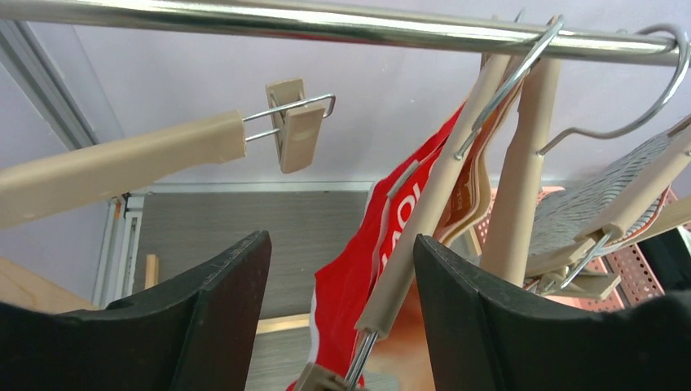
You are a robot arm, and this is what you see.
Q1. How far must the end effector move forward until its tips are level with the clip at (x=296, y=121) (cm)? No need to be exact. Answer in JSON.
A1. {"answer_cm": 6}

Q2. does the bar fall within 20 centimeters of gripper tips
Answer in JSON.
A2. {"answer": true}

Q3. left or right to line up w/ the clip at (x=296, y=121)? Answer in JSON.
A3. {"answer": "left"}

